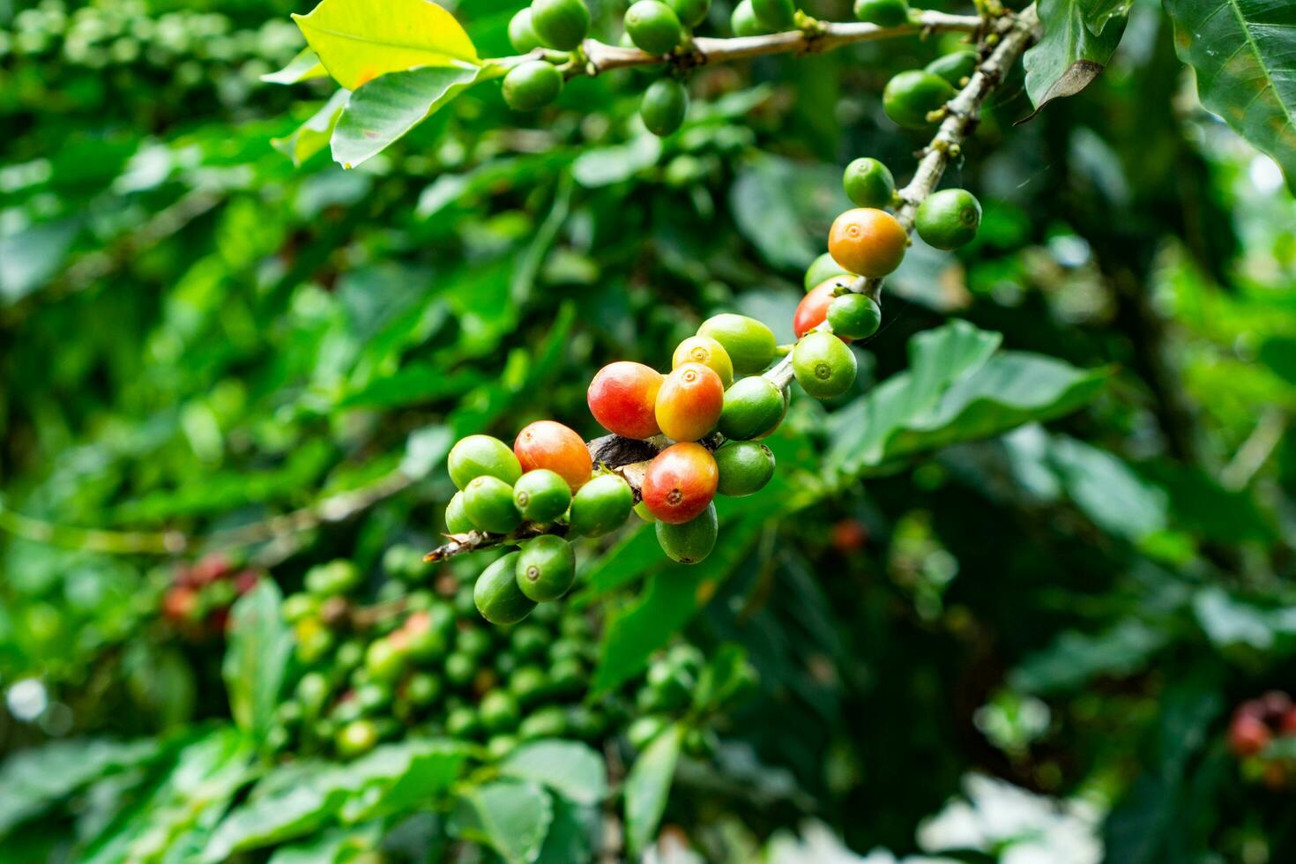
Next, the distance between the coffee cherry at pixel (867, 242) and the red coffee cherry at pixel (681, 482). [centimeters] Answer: The real-world distance between the coffee cherry at pixel (867, 242) and the red coffee cherry at pixel (681, 482) is approximately 6.6 centimeters.
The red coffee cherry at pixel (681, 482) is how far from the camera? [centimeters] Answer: The image puts the red coffee cherry at pixel (681, 482) at a depth of 24.8 centimeters.
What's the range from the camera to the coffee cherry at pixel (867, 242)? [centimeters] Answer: From where the picture was taken, the coffee cherry at pixel (867, 242) is about 27.6 centimeters away.
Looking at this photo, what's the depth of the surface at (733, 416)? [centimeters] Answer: The image puts the surface at (733, 416) at a depth of 25.9 centimeters.
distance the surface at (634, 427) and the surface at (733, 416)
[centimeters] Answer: Taking depth into account, the surface at (634, 427) and the surface at (733, 416) are 1.9 centimeters apart.
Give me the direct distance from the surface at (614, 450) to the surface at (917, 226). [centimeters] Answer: The direct distance between the surface at (614, 450) and the surface at (917, 226) works out to 7.8 centimeters.
